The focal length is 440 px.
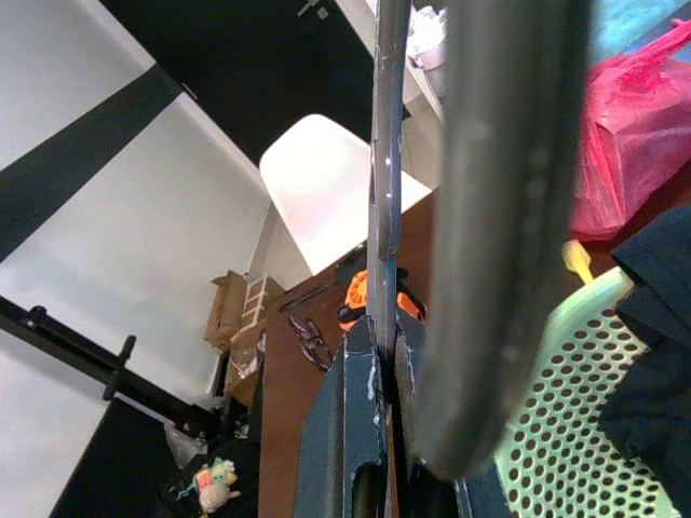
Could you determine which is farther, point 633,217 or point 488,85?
point 633,217

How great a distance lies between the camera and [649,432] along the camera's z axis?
258 mm

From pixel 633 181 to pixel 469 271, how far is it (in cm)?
35.8

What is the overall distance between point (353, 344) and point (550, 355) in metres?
0.240

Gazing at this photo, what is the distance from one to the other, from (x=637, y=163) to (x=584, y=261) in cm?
9.9

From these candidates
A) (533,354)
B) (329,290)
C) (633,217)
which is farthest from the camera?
(329,290)

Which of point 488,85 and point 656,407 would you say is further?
point 656,407

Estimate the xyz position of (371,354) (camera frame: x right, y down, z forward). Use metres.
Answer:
(0.005, 0.020, 0.090)

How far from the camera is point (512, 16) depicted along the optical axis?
0.147ft

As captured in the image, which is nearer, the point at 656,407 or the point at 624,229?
the point at 656,407

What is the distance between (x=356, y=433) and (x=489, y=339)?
2.8cm

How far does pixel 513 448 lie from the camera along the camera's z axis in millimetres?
285

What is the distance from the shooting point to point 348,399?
0.079 meters

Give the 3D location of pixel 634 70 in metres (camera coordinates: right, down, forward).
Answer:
(0.244, -0.159, 0.373)

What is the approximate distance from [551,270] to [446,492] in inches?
1.75

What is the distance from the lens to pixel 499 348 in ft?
0.237

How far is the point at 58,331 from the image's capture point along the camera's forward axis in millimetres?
1207

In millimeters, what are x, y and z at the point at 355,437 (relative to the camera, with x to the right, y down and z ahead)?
(1, 31, 76)

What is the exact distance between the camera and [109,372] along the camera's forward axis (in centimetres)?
129.0

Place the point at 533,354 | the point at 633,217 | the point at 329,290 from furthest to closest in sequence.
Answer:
the point at 329,290 > the point at 633,217 > the point at 533,354

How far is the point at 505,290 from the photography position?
0.069 meters

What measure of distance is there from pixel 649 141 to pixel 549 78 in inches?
15.12

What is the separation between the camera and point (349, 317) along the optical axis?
0.548 meters
